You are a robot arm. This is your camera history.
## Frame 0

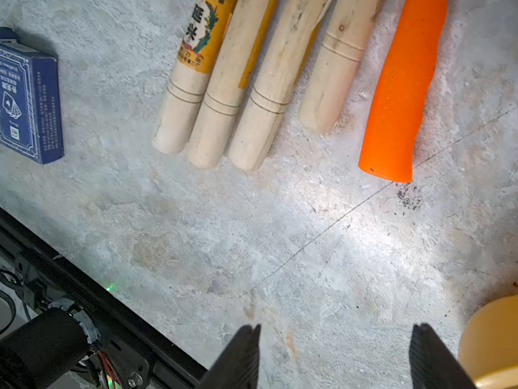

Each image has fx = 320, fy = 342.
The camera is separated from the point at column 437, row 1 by 5.2 inches.
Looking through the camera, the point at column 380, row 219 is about 7.9 inches away.
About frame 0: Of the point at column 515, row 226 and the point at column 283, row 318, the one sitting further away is the point at column 283, row 318.
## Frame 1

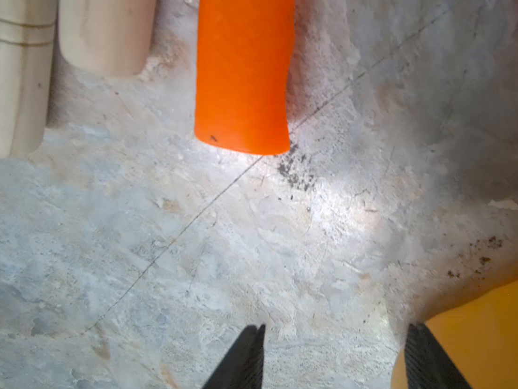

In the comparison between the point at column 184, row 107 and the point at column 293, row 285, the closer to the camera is the point at column 184, row 107.
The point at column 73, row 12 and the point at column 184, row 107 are 1.7 inches apart.
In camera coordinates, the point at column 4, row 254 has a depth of 8.1 inches.
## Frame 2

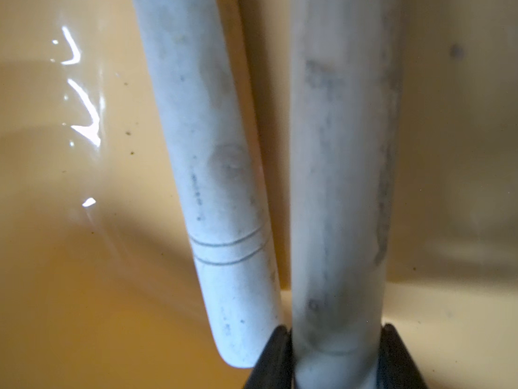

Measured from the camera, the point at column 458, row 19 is 2.2 inches away.
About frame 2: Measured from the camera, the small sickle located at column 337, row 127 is 2.2 inches away.
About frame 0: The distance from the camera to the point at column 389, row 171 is 6.5 inches.
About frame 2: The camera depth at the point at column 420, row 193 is 3.2 inches.
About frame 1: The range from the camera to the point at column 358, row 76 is 4.0 inches.
